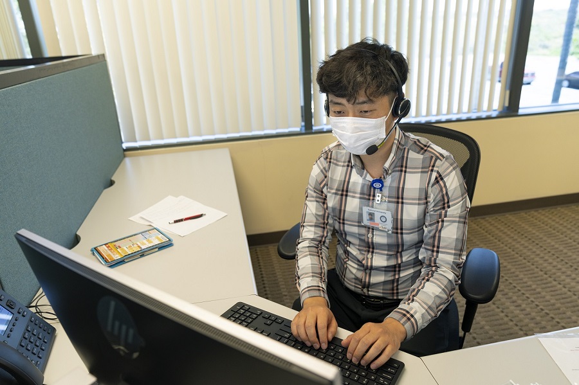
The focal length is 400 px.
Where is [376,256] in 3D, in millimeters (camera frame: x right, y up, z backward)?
(258, -188, -1189)

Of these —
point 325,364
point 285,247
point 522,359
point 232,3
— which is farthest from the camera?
point 232,3

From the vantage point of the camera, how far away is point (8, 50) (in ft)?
6.56

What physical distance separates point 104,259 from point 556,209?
2.97 m

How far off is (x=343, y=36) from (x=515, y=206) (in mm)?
1729

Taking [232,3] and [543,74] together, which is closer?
[232,3]

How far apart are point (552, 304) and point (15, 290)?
2.21 metres

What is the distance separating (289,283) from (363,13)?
5.13 feet

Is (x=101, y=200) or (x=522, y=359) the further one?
(x=101, y=200)

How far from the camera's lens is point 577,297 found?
1990mm

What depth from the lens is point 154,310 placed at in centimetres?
41

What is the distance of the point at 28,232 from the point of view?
0.58 m

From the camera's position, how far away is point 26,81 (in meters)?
1.18

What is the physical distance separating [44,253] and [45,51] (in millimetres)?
1991

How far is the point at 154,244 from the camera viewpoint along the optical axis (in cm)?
129

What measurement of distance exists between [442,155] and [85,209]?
1299 millimetres

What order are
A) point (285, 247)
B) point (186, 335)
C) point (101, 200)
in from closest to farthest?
point (186, 335)
point (285, 247)
point (101, 200)

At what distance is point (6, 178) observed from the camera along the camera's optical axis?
100 cm

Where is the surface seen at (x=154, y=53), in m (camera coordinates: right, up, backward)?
(-0.72, 0.74, -2.16)

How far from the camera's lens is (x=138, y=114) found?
2.26 metres

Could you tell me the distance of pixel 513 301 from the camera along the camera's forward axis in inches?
79.3

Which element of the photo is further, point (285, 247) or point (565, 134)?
point (565, 134)

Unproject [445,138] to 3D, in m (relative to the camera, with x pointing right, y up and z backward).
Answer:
(0.52, 0.18, -1.35)
